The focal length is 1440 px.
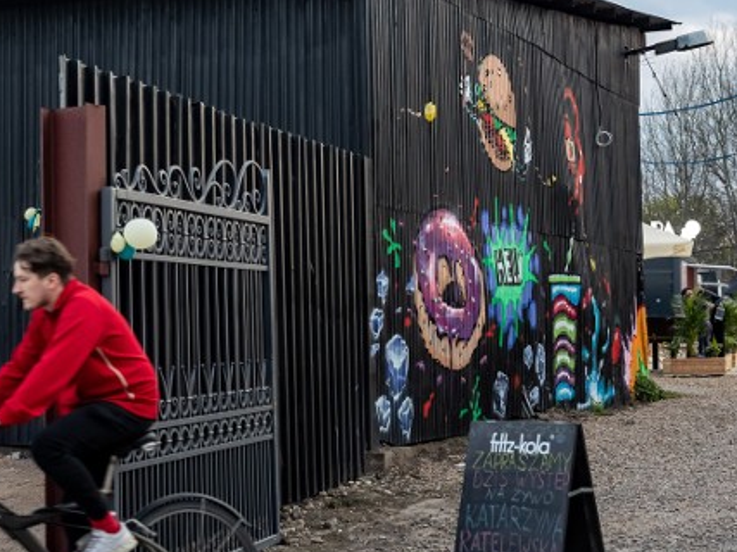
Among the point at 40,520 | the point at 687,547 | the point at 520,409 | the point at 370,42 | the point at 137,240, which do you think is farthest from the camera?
the point at 520,409

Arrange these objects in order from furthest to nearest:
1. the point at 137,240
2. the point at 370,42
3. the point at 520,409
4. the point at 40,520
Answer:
the point at 520,409 → the point at 370,42 → the point at 137,240 → the point at 40,520

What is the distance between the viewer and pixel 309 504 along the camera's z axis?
10.6 metres

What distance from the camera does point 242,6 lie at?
44.0 feet

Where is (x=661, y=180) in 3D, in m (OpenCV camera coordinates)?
(11.40, -3.72, 56.09)

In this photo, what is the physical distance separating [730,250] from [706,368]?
33518 mm

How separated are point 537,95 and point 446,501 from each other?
24.1 ft

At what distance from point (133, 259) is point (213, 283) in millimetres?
878

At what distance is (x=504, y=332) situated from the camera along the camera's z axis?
15503 millimetres

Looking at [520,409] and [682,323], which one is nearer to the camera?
[520,409]

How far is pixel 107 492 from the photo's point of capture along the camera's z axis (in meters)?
6.05

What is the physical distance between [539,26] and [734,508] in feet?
27.2

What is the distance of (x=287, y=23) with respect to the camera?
13.1 m

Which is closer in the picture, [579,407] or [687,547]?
[687,547]

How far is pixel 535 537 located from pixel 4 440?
896cm

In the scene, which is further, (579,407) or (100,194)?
(579,407)

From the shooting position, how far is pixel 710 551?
866 cm

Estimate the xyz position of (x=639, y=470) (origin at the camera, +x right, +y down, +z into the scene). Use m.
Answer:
(2.36, 1.69, 12.52)

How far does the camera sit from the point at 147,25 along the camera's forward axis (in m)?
14.0

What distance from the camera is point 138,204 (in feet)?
24.1

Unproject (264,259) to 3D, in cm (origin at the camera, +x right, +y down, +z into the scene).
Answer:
(-63, -10, 880)

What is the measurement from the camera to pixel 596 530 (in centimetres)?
631

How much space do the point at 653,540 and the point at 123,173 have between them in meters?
4.13
